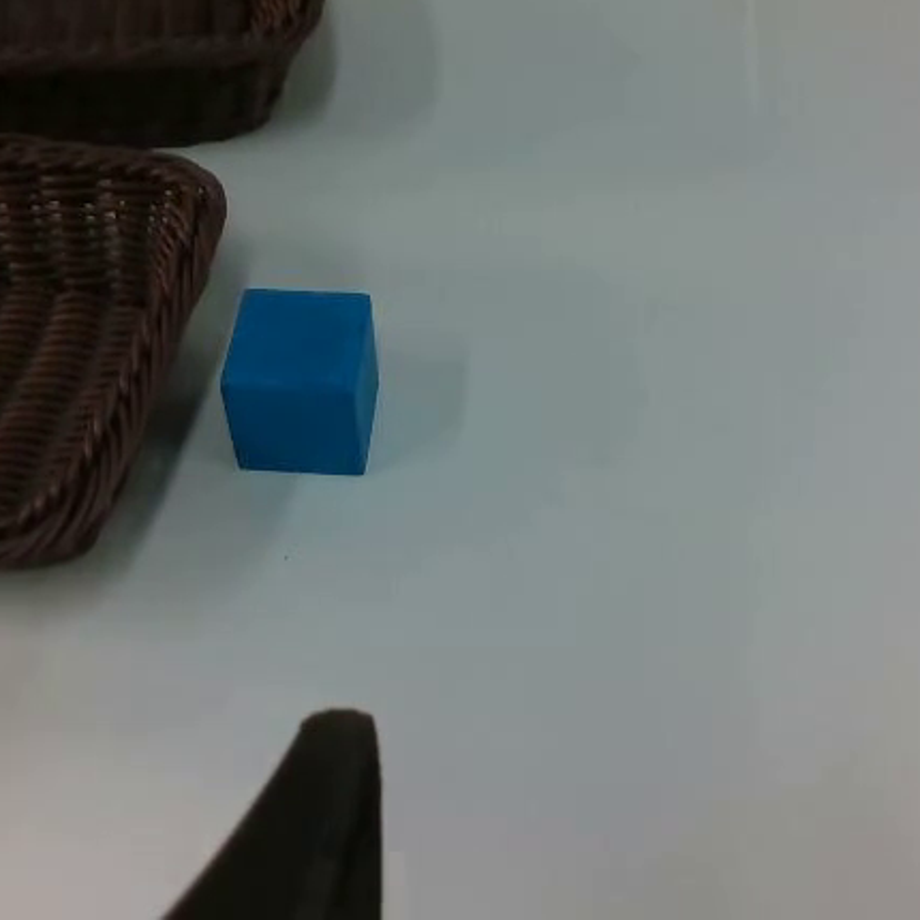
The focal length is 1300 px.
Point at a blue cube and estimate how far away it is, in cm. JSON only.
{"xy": [302, 381], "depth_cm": 46.0}
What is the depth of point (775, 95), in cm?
63.2
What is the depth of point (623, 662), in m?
0.439
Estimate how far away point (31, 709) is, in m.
0.438
